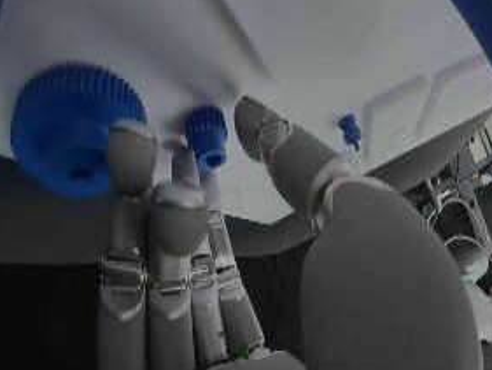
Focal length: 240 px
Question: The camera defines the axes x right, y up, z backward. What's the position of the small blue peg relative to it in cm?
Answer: (-2.9, 3.1, -10.5)

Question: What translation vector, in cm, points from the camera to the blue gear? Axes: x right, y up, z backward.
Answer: (-7.0, 2.7, -6.6)

